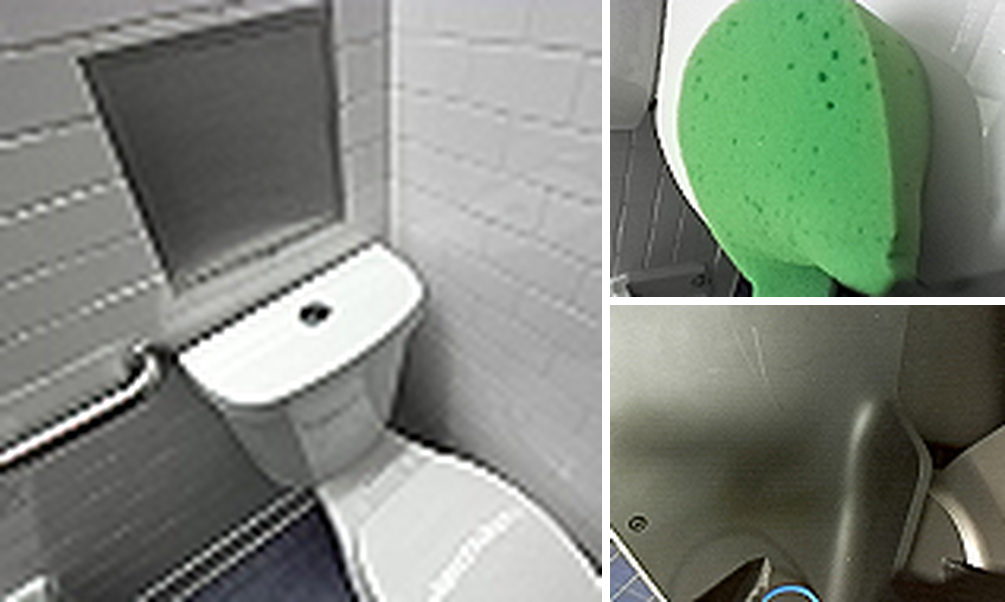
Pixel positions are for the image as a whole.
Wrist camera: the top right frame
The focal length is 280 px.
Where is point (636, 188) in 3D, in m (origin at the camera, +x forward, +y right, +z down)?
(0.732, -0.448, 0.104)

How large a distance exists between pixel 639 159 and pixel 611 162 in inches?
2.34

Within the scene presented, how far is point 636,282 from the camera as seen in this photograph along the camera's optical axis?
0.797 meters

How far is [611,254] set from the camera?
75.7 cm

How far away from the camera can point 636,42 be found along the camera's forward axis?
436 mm

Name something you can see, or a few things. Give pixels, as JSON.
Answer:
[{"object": "bright green sponge", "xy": [794, 143]}]

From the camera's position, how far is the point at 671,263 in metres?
0.887

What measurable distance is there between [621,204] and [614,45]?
18.33 inches

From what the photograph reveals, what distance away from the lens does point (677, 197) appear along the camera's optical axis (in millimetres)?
813

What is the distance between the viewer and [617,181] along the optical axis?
0.699 meters

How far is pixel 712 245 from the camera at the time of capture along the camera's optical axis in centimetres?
96.0

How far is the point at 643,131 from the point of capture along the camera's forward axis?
0.689m

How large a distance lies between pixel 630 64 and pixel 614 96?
2.41 inches

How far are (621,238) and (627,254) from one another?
0.196 ft

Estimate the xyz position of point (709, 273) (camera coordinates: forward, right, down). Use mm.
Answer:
(993, -351, 449)
